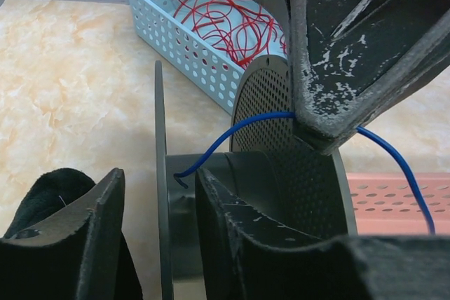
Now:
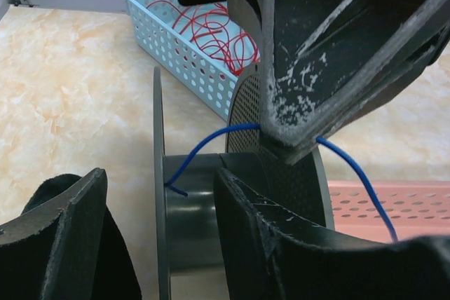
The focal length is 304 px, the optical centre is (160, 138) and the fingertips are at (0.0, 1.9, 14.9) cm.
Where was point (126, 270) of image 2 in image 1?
[128, 266]
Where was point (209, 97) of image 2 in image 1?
[211, 88]
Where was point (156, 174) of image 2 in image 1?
[158, 167]
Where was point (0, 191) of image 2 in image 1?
out of view
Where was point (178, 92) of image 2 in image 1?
[179, 83]
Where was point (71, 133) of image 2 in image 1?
[69, 126]
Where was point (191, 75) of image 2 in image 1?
[193, 66]
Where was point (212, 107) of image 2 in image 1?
[214, 99]
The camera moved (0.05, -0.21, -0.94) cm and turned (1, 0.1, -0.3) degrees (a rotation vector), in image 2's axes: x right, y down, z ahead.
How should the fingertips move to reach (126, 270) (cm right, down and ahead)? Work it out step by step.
Same point in image 1: (128, 266)
Lens distortion: small
With the camera's turn undone = (128, 266) rotated by (-1, -0.1, 0.3) degrees = (127, 272)
Shift in y = 272 − 270 = 2 px, too small to triangulate
Depth ≈ 19.8 cm
Right of the camera = (x − centre x) × depth / focal length = (126 − 160) × 19.8 / 304 = -2.2 cm
Down from the camera = (y − centre y) × depth / focal length = (270 − 138) × 19.8 / 304 = 8.6 cm
Offset = (right, down, depth) − fingertips = (-2.2, 8.6, 19.8) − (0.0, 1.9, 14.9) = (-2.2, 6.7, 4.9) cm
Between the fingers? no
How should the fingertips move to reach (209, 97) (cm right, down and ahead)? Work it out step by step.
Same point in image 1: (211, 88)
Lens distortion: small
With the camera's turn undone = (211, 88) rotated by (-1, -0.1, 0.3) degrees = (211, 94)
Shift in y = 94 − 97 = -3 px, too small to triangulate
Depth ≈ 36.9 cm
Right of the camera = (x − centre x) × depth / focal length = (209 − 160) × 36.9 / 304 = 5.9 cm
Down from the camera = (y − centre y) × depth / focal length = (97 − 138) × 36.9 / 304 = -5.0 cm
Offset = (right, down, depth) − fingertips = (5.9, -5.0, 36.9) − (0.0, 1.9, 14.9) = (5.9, -6.9, 22.0) cm
Between the fingers? no
